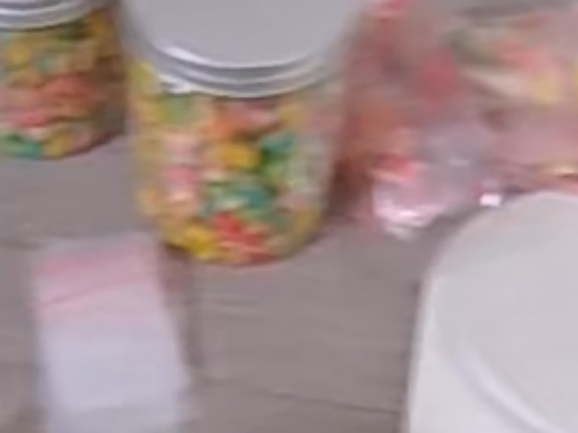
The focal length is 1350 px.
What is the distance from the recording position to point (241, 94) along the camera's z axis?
51.4 centimetres

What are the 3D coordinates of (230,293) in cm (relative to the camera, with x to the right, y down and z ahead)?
(-2.6, 3.3, 59.0)

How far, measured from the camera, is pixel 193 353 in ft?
1.840

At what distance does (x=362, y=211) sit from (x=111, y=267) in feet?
0.372

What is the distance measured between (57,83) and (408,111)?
0.153 meters

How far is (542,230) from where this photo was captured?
57.0 centimetres

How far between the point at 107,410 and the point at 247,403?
0.057m

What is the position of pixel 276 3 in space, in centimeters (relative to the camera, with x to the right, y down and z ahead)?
(-0.5, -8.0, 51.2)

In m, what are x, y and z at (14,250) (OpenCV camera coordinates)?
(-0.121, 0.015, 0.590)

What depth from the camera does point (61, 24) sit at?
0.572m

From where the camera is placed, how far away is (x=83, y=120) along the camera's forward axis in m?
0.615

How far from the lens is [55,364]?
547 mm

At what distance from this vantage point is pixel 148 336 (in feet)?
1.835

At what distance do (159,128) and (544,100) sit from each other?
16.2cm

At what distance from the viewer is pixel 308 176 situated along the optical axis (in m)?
0.569

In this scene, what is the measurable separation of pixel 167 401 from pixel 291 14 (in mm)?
161

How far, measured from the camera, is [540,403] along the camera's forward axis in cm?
53.1
